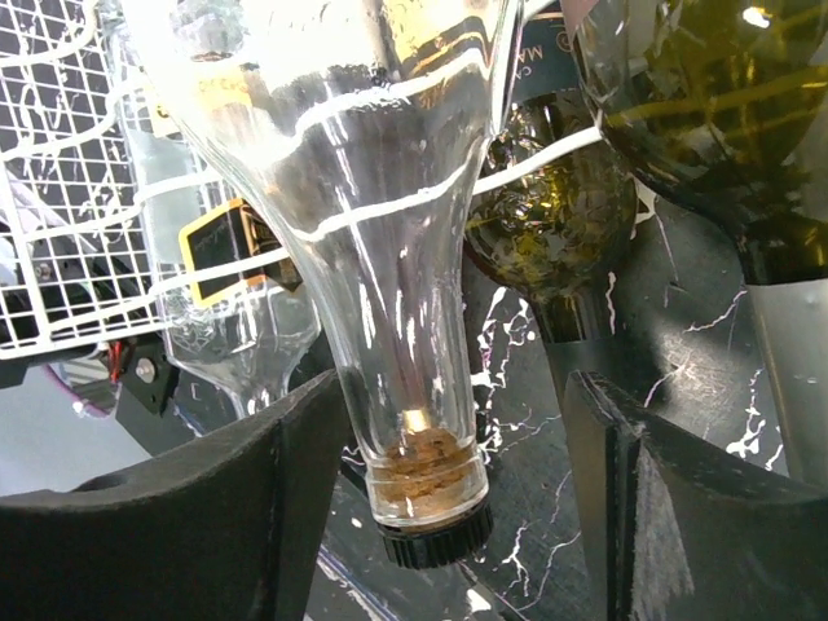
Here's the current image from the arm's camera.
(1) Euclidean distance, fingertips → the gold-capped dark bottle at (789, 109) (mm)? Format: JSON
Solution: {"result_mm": 98}
